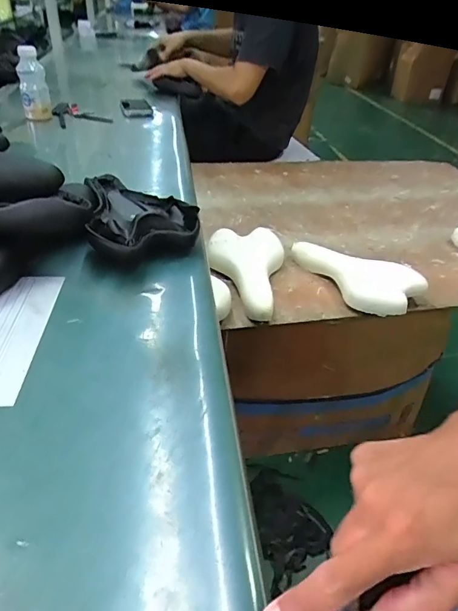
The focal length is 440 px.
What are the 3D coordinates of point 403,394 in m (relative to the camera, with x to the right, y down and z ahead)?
(0.435, 0.222, 1.102)

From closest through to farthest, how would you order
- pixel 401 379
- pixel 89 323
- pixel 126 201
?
pixel 89 323 → pixel 126 201 → pixel 401 379

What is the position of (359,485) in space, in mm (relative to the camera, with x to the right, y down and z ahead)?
(69, 95, 234)

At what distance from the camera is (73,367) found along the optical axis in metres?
0.438

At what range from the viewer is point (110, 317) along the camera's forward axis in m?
0.503

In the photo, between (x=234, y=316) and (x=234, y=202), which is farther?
(x=234, y=202)

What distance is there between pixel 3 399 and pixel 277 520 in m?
0.871

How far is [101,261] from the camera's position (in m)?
0.592

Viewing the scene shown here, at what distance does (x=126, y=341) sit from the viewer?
1.517ft

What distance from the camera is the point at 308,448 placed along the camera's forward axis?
1222mm

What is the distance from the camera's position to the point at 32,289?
1.769 feet

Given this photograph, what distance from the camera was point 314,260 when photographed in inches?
35.77

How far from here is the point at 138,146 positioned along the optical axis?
1254 millimetres

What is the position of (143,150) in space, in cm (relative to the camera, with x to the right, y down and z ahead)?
(-23.8, -43.2, 123.7)

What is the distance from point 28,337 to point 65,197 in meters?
0.178

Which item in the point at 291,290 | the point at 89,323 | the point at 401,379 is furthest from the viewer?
the point at 401,379

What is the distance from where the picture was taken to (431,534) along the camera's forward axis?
201 millimetres

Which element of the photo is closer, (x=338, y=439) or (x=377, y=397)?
(x=377, y=397)

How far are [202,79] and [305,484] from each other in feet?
4.318

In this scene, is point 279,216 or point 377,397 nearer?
point 377,397

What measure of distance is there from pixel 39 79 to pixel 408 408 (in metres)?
1.250

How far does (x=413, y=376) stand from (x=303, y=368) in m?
0.274

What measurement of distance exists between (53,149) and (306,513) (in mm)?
1147
